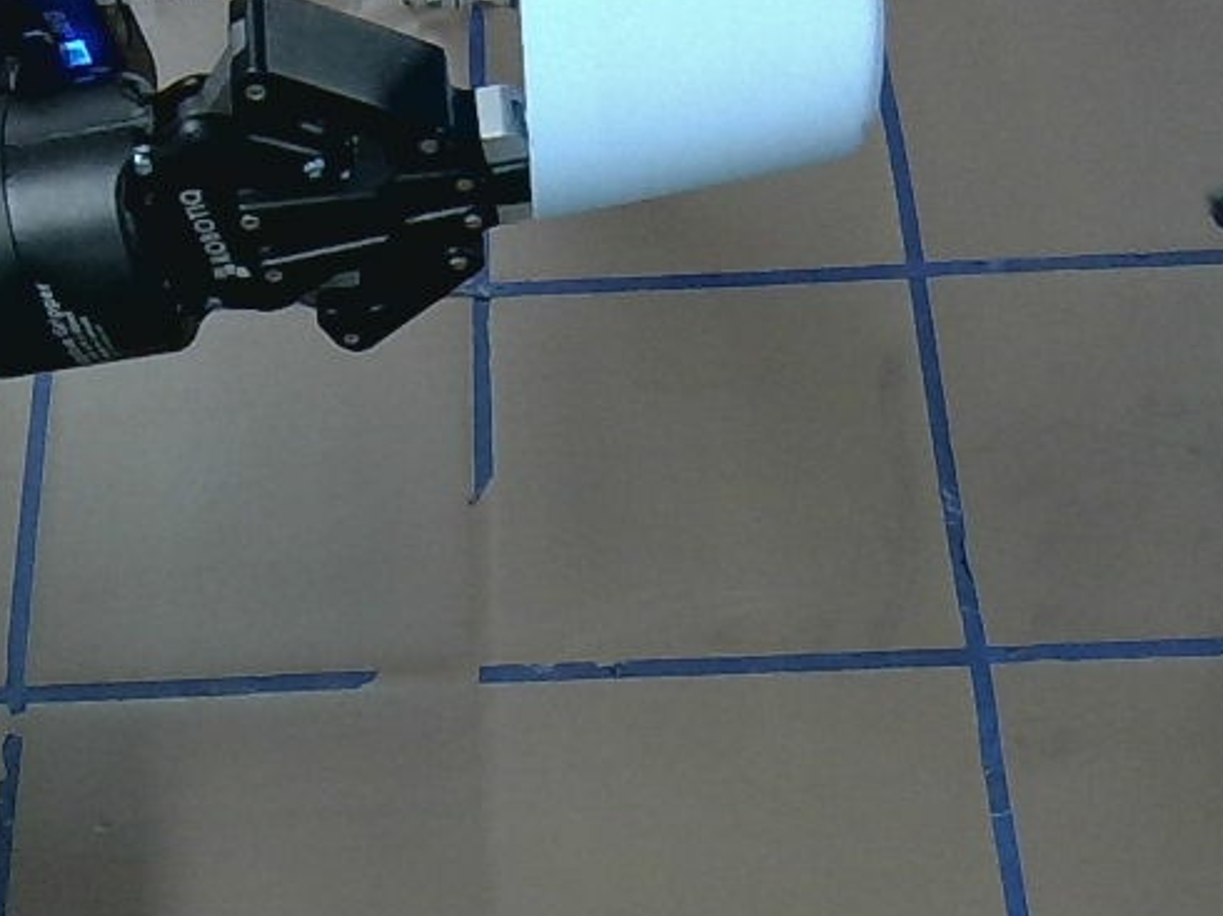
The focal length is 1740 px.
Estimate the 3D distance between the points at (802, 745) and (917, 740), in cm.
5.6
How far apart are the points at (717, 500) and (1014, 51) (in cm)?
35.9
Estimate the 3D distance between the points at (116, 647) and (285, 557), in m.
0.100
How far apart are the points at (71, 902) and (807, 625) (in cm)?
39.2
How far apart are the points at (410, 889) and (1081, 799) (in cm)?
32.6
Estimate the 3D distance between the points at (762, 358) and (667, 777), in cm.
25.1
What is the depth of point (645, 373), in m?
0.951
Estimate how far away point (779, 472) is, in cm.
92.2
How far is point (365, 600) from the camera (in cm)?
90.7
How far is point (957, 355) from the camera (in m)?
0.947
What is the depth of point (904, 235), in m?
0.985
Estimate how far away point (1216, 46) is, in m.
1.026
